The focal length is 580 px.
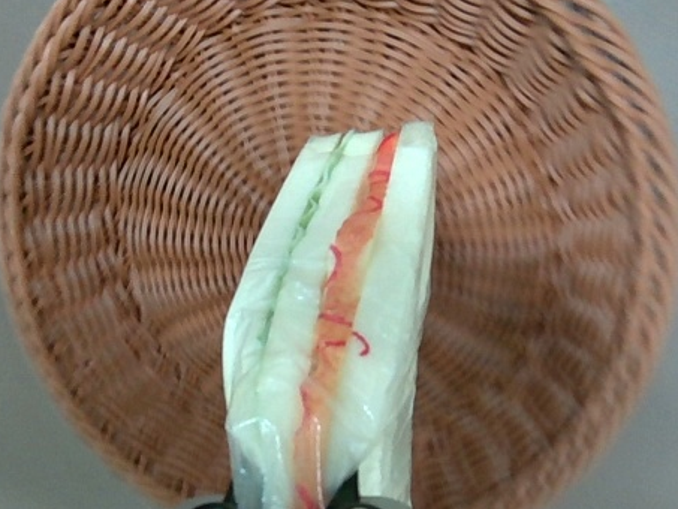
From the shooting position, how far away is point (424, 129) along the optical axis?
19.4 cm

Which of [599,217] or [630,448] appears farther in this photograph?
[630,448]

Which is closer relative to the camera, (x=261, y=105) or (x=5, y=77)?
(x=261, y=105)

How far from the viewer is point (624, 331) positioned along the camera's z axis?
22.5 centimetres

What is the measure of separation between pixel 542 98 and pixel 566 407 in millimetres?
132

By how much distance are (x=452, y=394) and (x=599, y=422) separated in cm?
7.5

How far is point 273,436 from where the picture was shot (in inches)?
5.07

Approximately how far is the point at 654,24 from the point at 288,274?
0.21m

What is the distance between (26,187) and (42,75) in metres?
0.05

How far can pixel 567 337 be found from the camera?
0.26 m

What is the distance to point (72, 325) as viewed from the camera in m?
0.29

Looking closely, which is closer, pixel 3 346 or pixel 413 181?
pixel 413 181

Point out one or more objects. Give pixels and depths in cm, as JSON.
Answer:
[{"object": "sandwich", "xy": [336, 336], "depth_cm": 14.5}, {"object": "basket", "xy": [547, 199], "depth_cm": 26.4}]

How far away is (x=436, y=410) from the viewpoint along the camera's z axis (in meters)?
0.29

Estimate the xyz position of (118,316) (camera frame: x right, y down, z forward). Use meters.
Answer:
(-0.116, 0.033, 0.305)

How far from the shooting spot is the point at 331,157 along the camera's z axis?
190 millimetres

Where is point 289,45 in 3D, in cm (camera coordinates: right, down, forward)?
(-2.3, -9.5, 27.1)

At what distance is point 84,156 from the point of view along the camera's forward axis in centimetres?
28.1
